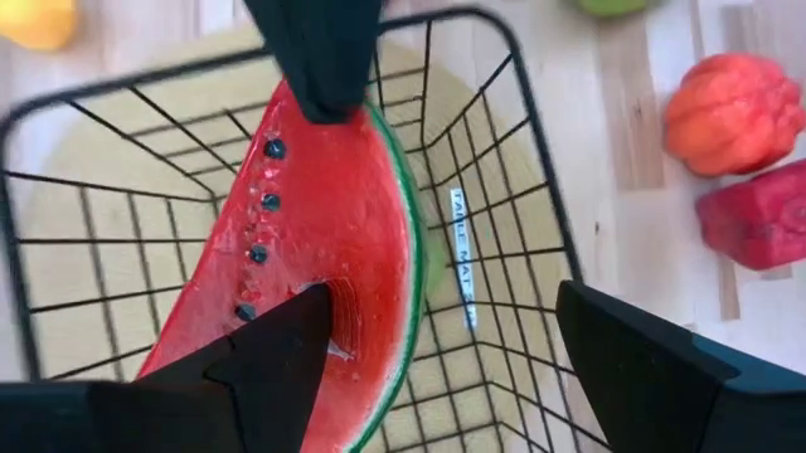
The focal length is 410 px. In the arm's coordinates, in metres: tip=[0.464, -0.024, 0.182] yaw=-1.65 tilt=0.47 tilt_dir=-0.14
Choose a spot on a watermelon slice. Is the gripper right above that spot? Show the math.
Watermelon slice: at (317, 224)
Where the gripper would land: (414, 289)
Gap right in the picture ~ -0.034 m
Gap up in the picture ~ 0.020 m
Picture right, in the arm's axes = (cos(yaw), sin(yaw)) = (cos(-1.65), sin(-1.65)) = (-0.079, -0.997)
Picture up, in the arm's axes = (-sin(yaw), cos(yaw)) = (0.997, -0.079)
Move = gap right * picture right + gap up * picture up = -0.034 * (-0.079, -0.997) + 0.020 * (0.997, -0.079) = (0.023, 0.032) m
New position = tip + move = (0.464, -0.024) + (0.023, 0.032) = (0.487, 0.008) m
Distance to move = sqrt(0.023**2 + 0.032**2) = 0.039 m
Lined up (within 0.02 m)? 0.039 >= 0.02, so no
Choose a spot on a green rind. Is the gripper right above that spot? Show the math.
Green rind: at (404, 174)
Where the gripper would land: (414, 289)
Gap right in the picture ~ -0.011 m
Gap up in the picture ~ 0.032 m
Picture right, in the arm's axes = (cos(yaw), sin(yaw)) = (cos(-1.65), sin(-1.65)) = (-0.079, -0.997)
Picture up, in the arm's axes = (-sin(yaw), cos(yaw)) = (0.997, -0.079)
Move = gap right * picture right + gap up * picture up = -0.011 * (-0.079, -0.997) + 0.032 * (0.997, -0.079) = (0.033, 0.008) m
New position = tip + move = (0.464, -0.024) + (0.033, 0.008) = (0.497, -0.016) m
Distance to move = sqrt(0.033**2 + 0.008**2) = 0.034 m
Lined up (within 0.02 m)? 0.034 >= 0.02, so no
